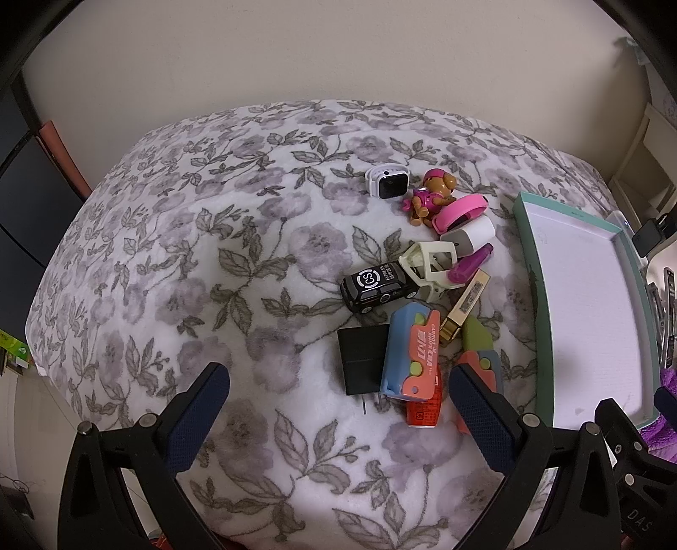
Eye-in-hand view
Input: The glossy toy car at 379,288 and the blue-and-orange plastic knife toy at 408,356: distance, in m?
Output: Approximately 0.065 m.
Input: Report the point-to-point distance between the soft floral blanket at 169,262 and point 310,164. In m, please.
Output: About 0.226 m apart.
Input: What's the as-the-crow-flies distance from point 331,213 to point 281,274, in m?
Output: They're about 0.091 m apart.
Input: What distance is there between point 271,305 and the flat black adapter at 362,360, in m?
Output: About 0.103 m.
